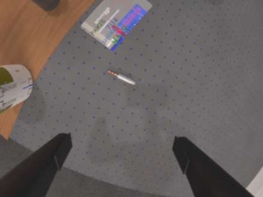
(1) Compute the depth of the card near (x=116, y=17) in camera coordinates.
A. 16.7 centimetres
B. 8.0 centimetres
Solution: A. 16.7 centimetres
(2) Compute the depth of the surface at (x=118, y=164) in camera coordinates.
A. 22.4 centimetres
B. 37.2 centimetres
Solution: A. 22.4 centimetres
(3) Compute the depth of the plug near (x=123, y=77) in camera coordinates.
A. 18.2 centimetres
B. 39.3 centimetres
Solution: A. 18.2 centimetres
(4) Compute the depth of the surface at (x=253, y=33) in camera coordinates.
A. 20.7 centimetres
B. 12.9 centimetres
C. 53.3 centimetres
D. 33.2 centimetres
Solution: A. 20.7 centimetres
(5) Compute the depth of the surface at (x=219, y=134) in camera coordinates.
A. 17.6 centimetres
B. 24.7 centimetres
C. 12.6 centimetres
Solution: B. 24.7 centimetres
